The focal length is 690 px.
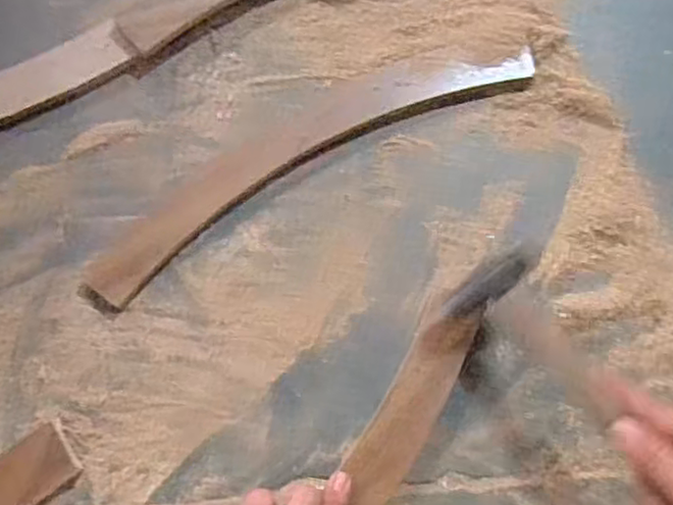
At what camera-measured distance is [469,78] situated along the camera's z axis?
24.47 inches

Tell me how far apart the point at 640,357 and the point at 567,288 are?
8.0 centimetres

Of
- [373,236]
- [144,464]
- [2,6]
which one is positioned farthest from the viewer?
[2,6]

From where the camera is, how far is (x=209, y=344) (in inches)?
22.14

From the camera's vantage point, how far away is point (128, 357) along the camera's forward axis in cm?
55.7

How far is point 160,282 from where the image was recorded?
1.881 ft

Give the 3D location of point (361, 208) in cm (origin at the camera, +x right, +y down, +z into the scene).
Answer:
(2.2, -3.8, 59.6)

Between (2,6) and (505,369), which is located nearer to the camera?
(505,369)

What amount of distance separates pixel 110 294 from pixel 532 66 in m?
0.425

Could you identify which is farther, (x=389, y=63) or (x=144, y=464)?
(x=389, y=63)

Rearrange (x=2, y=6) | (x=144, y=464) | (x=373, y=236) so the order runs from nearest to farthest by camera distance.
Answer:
(x=144, y=464) < (x=373, y=236) < (x=2, y=6)

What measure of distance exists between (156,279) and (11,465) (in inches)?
6.97

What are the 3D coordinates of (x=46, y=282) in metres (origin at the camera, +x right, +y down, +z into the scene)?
(-0.243, 0.025, 0.574)

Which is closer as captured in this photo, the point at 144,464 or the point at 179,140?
the point at 144,464

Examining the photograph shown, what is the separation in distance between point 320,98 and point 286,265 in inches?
6.37

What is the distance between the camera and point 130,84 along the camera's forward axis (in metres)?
0.621

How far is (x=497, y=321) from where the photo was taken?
0.570 meters

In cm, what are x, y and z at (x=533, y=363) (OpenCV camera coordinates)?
(16.1, 9.0, 56.4)

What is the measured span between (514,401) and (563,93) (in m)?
0.284

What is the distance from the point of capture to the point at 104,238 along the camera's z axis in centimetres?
58.4

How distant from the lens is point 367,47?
63.8cm

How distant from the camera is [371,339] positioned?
56.7cm

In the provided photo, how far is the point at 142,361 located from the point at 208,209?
138 mm
